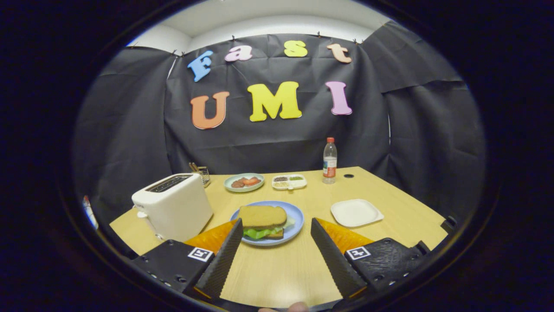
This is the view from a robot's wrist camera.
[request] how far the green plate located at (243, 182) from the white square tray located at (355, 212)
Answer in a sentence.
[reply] The distance of the green plate located at (243, 182) from the white square tray located at (355, 212) is about 51.4 centimetres.
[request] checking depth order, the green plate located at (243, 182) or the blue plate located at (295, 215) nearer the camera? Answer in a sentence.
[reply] Out of the green plate located at (243, 182) and the blue plate located at (295, 215), closest to the camera is the blue plate.
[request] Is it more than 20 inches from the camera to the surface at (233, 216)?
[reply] no
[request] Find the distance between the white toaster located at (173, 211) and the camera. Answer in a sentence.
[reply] From the lens, the white toaster located at (173, 211) is about 20.5 centimetres away.
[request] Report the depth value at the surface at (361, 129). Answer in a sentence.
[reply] Seen from the camera, the surface at (361, 129) lies at a depth of 91.3 centimetres.
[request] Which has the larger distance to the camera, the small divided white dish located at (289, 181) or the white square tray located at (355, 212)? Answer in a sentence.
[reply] For the small divided white dish located at (289, 181) versus the white square tray located at (355, 212), the deeper object is the small divided white dish.
